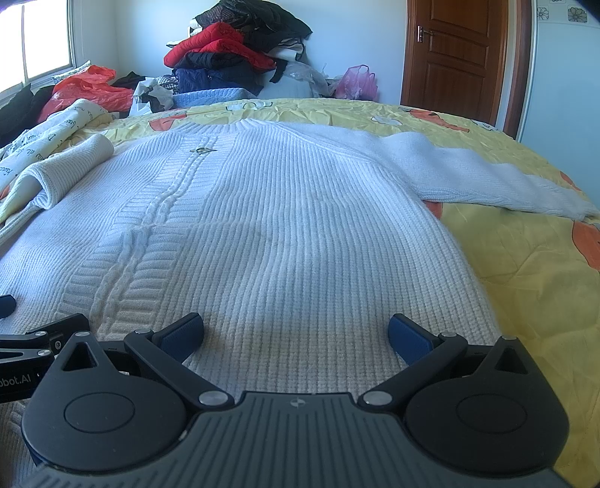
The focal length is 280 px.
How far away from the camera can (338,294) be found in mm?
157

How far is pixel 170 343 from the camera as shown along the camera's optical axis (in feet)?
0.306

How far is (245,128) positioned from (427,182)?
0.912ft

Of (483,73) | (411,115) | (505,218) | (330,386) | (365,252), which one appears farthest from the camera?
(483,73)

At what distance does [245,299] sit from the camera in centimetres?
15.4

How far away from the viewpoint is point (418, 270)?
168 mm

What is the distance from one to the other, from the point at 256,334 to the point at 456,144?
44.0 centimetres

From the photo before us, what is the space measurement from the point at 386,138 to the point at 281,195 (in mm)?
209

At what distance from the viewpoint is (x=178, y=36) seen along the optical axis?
172.7cm

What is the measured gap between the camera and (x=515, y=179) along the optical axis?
0.893ft

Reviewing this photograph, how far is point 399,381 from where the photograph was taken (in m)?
0.062

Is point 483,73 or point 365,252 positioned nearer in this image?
point 365,252

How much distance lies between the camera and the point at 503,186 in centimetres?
25.3

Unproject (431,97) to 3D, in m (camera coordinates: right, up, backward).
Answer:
(1.085, 1.236, -1.813)

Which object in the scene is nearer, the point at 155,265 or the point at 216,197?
the point at 155,265

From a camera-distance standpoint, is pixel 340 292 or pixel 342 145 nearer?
pixel 340 292

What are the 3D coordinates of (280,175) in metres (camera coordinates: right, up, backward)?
(-0.016, 0.073, -0.266)

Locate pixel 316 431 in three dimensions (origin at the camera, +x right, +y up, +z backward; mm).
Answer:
(4, -35, -46)

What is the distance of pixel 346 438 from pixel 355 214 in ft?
0.618

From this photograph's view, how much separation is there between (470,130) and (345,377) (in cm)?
57.5

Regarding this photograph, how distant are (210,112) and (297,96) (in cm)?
121.0

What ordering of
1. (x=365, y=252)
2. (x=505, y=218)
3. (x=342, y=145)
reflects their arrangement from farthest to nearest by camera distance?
1. (x=342, y=145)
2. (x=505, y=218)
3. (x=365, y=252)

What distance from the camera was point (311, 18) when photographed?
1592 millimetres
